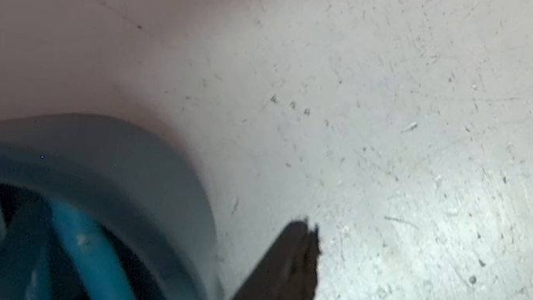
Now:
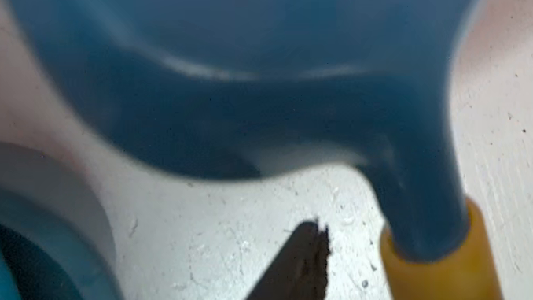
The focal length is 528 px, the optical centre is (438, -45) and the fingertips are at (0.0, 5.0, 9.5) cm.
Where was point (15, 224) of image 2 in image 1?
[105, 206]
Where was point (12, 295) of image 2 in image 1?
[115, 271]
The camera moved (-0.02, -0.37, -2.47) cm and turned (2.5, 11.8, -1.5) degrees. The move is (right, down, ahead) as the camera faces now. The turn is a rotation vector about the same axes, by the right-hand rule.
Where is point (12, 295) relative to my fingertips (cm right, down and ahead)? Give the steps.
In image 1: (115, 271)
Lens distortion: small
Without the rotation = (115, 271) rotated by (-2.5, -11.8, 1.5) degrees = (-84, 351)
Disparity in x = -84 - 12 = -96 px
Pixels from centre = -84 - 438 = -522 px
Depth = (focal length * move right - pixels from centre * move ahead) / disparity = (528 * (-0.02) - (-522) * (-2.47)) / (-96) = (-10.56 - 1289.34) / (-96) = -1299.9 / (-96) = 13.5 cm
Right of the camera ~ -10.9 cm
Down from the camera ~ 8.2 cm
From the fingertips = (right, down, depth) - fingertips = (-10.9, 8.2, 13.5) - (0.0, 5.0, 9.5) = (-10.9, 3.2, 4.0) cm
If I closed now, would that point be between the fingertips? no
